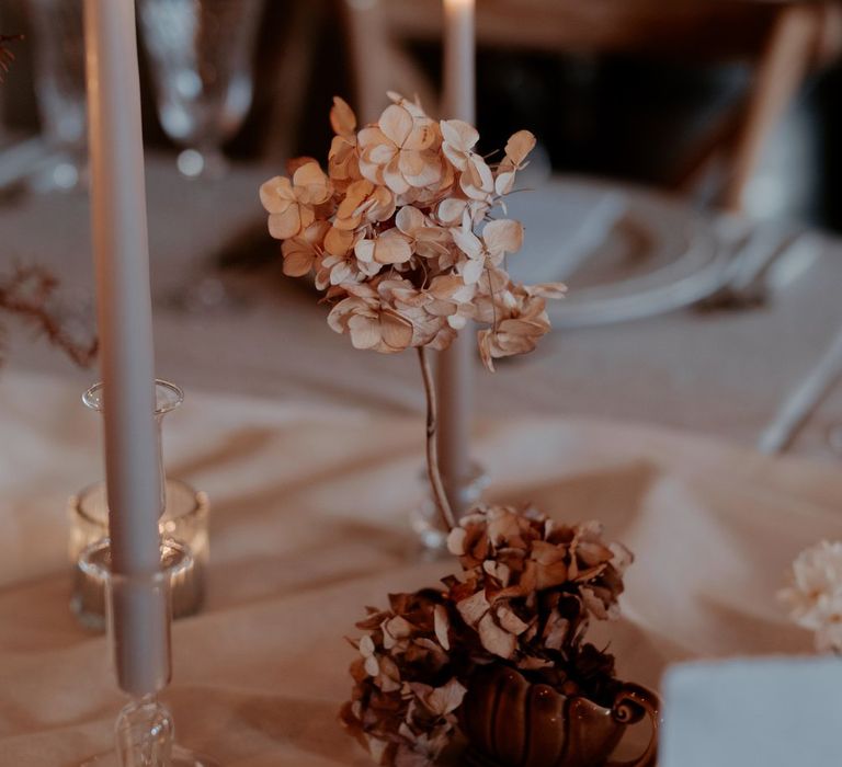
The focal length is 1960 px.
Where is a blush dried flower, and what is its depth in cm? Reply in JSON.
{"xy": [411, 241], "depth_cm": 98.5}
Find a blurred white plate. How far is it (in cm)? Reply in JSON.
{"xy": [614, 250], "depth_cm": 177.2}
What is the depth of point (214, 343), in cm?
161.0
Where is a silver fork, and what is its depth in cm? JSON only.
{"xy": [755, 265], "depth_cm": 176.5}
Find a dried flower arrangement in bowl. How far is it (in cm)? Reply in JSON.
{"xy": [512, 560], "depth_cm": 102.2}
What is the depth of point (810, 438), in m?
1.460
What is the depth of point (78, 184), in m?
1.941
